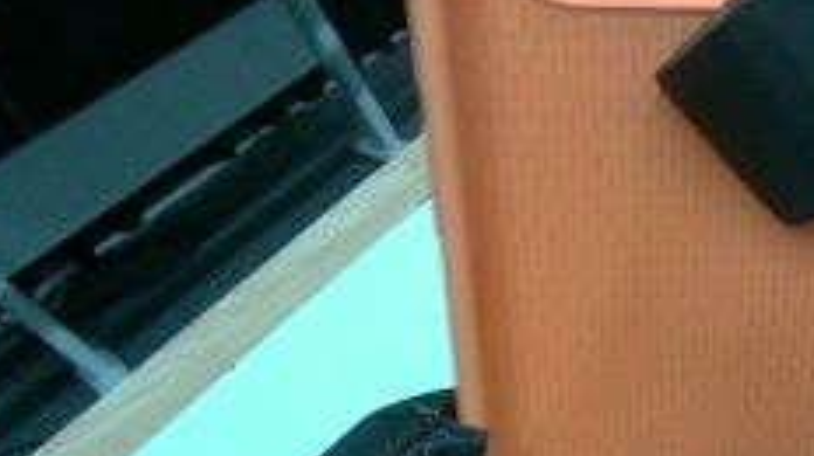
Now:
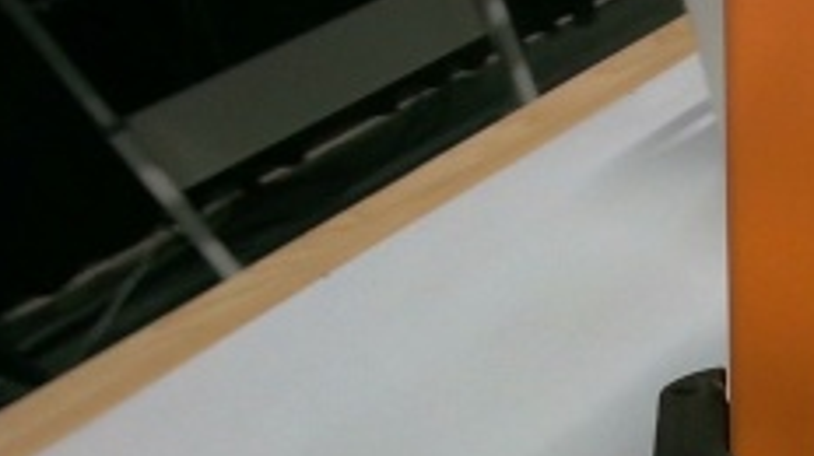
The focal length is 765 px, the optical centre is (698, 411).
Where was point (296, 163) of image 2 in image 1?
[133, 226]
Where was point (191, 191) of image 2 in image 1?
[17, 276]
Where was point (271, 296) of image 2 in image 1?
[175, 396]
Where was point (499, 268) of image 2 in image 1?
[425, 331]
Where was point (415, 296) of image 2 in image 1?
[342, 374]
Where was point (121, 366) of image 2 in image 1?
out of view
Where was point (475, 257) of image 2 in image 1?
[395, 323]
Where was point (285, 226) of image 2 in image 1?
[136, 297]
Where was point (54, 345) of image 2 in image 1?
out of view
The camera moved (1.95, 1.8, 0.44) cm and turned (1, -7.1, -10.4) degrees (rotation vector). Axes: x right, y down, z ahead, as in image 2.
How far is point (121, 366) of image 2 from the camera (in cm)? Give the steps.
Match in image 1: out of view, so can't triangulate
Estimated depth ≈ 39.9 cm
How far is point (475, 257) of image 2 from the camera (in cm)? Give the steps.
Match in image 1: (395, 323)
Lens distortion: small
Without the rotation = (395, 323) rotated by (-1, 7.1, 10.4) degrees = (519, 297)
Shift in x = 519 - 475 = 44 px
Pixels from centre = 519 - 698 = -179 px
Depth = (focal length · move right - pixels from centre · move ahead) / shift = (765 · 1.95 - (-179) · 0.44) / 44 = (1491.75 - (-78.76)) / 44 = 1570.51 / 44 = 35.7 cm
